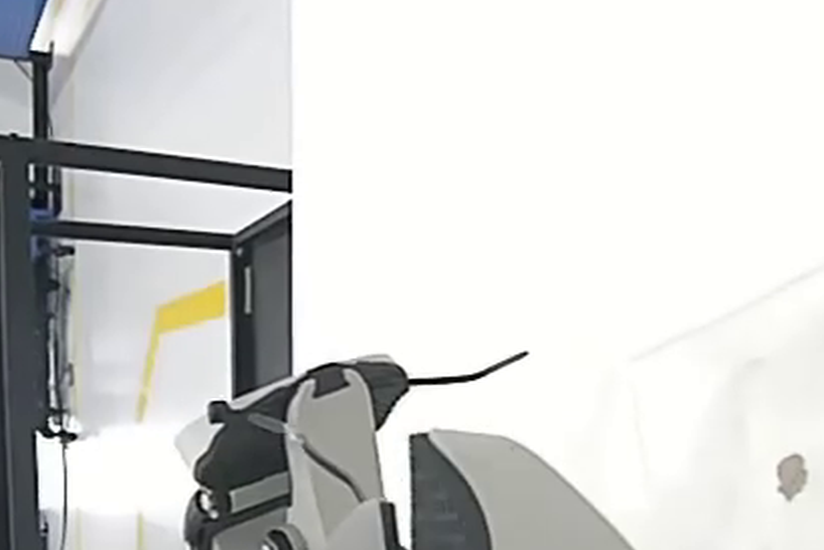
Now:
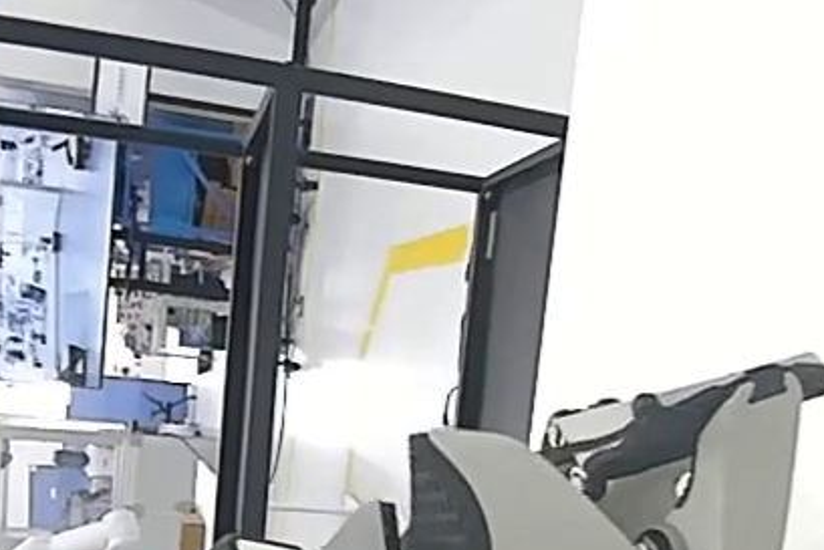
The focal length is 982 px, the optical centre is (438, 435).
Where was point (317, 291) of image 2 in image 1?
[86, 357]
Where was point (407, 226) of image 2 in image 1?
[169, 286]
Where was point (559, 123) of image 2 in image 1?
[285, 179]
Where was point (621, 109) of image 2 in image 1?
[342, 166]
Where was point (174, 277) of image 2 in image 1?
out of view
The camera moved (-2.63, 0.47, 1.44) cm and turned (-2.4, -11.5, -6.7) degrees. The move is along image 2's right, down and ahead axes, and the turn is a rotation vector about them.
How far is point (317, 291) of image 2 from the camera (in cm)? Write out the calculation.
In image 1: (86, 357)
Lens distortion: small
Corrected for the turn = (86, 357) rotated by (2.4, 11.5, 6.7) degrees = (308, 293)
Shift in x = 308 - 317 = -9 px, too small to triangulate
Depth by eye ≈ 366.4 cm
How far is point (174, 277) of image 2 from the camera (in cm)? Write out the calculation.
In image 1: out of view, so can't triangulate
Depth by eye ≈ 373.2 cm
